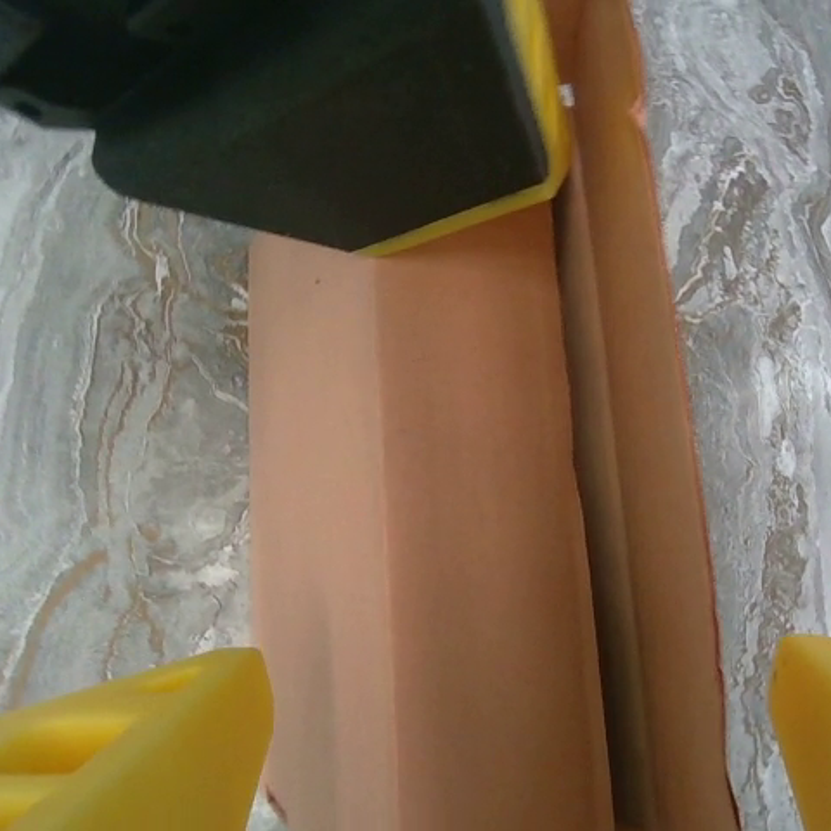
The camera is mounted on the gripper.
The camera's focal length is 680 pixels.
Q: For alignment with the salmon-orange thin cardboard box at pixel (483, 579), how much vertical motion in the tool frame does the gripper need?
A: 4 mm up
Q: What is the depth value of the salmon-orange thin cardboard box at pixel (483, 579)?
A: about 105 mm
